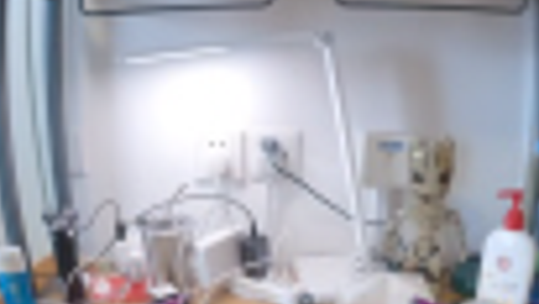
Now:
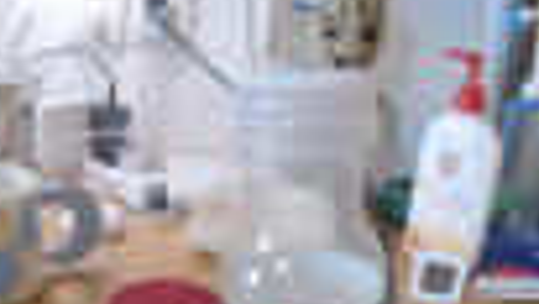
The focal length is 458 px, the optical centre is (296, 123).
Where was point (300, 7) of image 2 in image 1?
[386, 145]
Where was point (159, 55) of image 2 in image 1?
[277, 187]
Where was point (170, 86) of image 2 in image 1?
[286, 208]
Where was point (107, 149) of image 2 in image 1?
[258, 270]
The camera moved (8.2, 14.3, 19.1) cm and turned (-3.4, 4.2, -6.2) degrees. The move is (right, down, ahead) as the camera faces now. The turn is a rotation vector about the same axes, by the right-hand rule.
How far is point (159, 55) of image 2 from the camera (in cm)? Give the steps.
Same point in image 1: (277, 187)
Lens distortion: small
Without the rotation = (277, 187) rotated by (3.4, -4.2, 6.2) degrees = (238, 156)
Disparity in y = 156 - 55 = 101 px
Pixels from centre = 156 - 123 = 33 px
Depth = (focal length · move down - pixels from centre · move ahead) / disparity = (458 · 14.3 - 33 · 19.1) / 101 = (6549.4 - 630.3) / 101 = 5919.1 / 101 = 58.6 cm
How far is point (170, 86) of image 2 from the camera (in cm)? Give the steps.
Same point in image 1: (286, 208)
Lens distortion: small
Without the rotation = (286, 208) rotated by (3.4, -4.2, 6.2) degrees = (245, 177)
Disparity in y = 177 - 86 = 91 px
Pixels from centre = 177 - 123 = 54 px
Depth = (focal length · move down - pixels from centre · move ahead) / disparity = (458 · 14.3 - 54 · 19.1) / 91 = (6549.4 - 1031.4) / 91 = 5518 / 91 = 60.6 cm
